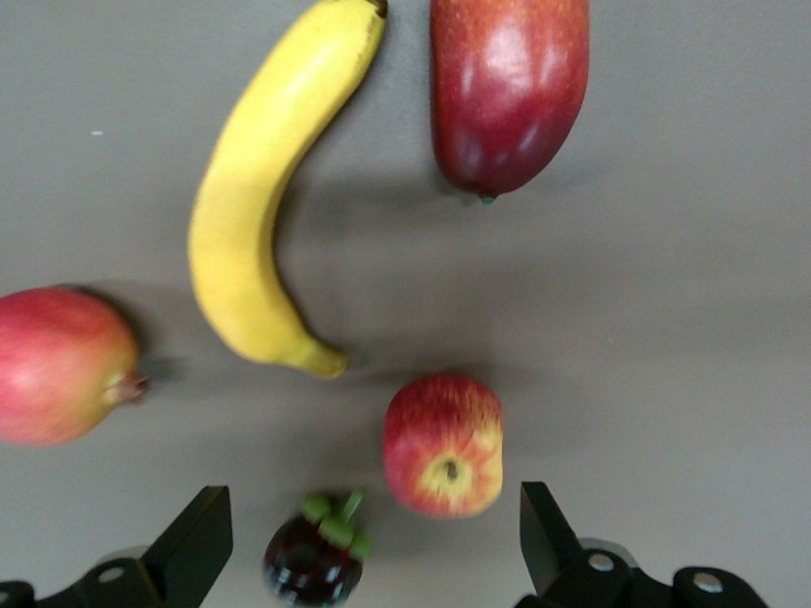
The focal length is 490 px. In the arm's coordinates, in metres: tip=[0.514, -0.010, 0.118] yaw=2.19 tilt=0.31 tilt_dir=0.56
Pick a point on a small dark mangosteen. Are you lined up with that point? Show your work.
Small dark mangosteen: at (314, 559)
Going straight down, the gripper lands at: (394, 332)
Offset right in the picture ≈ -0.051 m
Offset up in the picture ≈ -0.130 m
Picture right, in the arm's axes = (cos(yaw), sin(yaw)) = (cos(2.19), sin(2.19)) = (-0.580, 0.814)
Picture up, in the arm's axes = (-sin(yaw), cos(yaw)) = (-0.814, -0.580)
Move = offset right × picture right + offset up × picture up = -0.051 × (-0.580, 0.814) + (-0.130) × (-0.814, -0.580) = (0.135, 0.034) m
Target = tip + move = (0.514, -0.010) + (0.135, 0.034) = (0.649, 0.024) m
Distance to move = √(0.135² + 0.034²) = 0.139 m
Lined up (within 0.02 m)? 0.139 ≥ 0.02, so no
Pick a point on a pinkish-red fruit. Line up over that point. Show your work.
Pinkish-red fruit: at (57, 365)
Going straight down, the gripper lands at: (394, 332)
Offset right in the picture ≈ -0.154 m
Offset up in the picture ≈ 0.013 m (measured in the arm's xy plane; from this camera angle, the point appears below the landing spot)
Picture right, in the arm's axes = (cos(yaw), sin(yaw)) = (cos(2.19), sin(2.19)) = (-0.580, 0.814)
Picture up, in the arm's axes = (-sin(yaw), cos(yaw)) = (-0.814, -0.580)
Move = offset right × picture right + offset up × picture up = -0.154 × (-0.580, 0.814) + 0.013 × (-0.814, -0.580) = (0.079, -0.133) m
Target = tip + move = (0.514, -0.010) + (0.079, -0.133) = (0.593, -0.143) m
Distance to move = √(0.079² + (-0.133)²) = 0.155 m
Lined up already (within 0.02 m)? 0.155 ≥ 0.02, so no
